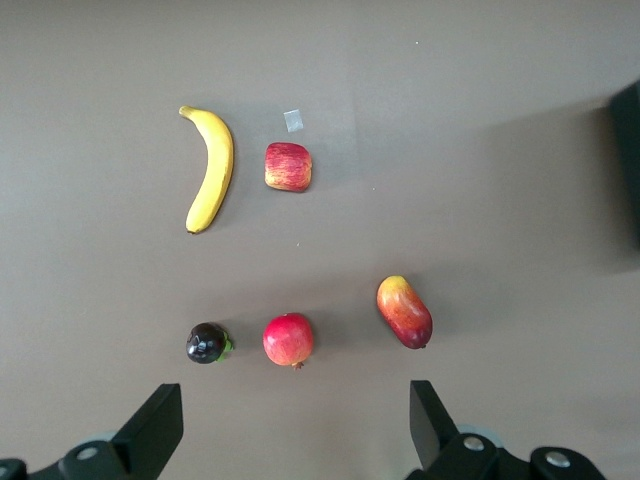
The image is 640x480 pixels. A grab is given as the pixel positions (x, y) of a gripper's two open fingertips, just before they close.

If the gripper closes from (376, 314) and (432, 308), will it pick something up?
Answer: Yes

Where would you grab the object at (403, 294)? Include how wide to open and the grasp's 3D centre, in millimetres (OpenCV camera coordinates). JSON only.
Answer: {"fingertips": [[382, 325], [425, 296]], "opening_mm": 82, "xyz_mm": [127, 105, 609]}

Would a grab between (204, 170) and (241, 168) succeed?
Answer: Yes

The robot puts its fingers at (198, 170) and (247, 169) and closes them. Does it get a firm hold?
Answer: Yes

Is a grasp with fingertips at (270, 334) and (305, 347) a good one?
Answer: No

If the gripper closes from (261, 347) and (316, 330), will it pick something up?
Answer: Yes

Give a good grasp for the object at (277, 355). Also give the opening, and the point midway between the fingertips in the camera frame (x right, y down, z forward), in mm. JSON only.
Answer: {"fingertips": [[261, 331], [316, 345]], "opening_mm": 90, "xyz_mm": [-53, 148, 605]}

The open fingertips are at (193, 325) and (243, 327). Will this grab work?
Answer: No

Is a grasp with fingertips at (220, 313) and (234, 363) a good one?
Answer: No

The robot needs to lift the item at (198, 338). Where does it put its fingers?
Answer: [[187, 325], [228, 355]]

